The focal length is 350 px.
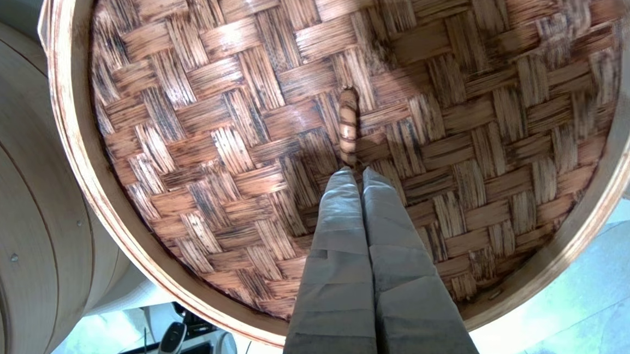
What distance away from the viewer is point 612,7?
0.489 ft

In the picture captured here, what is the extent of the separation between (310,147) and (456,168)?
0.233ft

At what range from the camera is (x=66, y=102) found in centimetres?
16.7

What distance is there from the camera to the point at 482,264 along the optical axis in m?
0.191

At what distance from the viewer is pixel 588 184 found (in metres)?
0.178

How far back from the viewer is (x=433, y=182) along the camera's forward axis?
17.1 cm

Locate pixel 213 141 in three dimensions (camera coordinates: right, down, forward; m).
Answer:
(-0.049, -0.017, 0.171)

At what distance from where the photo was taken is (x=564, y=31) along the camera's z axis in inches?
5.94

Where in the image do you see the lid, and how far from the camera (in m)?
(364, 118), 0.160 m

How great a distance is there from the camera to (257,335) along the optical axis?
201mm

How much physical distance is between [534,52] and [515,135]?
0.123 feet

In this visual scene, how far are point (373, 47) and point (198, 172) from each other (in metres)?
0.102

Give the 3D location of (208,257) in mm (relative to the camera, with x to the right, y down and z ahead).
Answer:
(-60, 45, 199)

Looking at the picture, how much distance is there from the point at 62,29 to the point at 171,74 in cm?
4.9

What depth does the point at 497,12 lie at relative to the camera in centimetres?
14.7
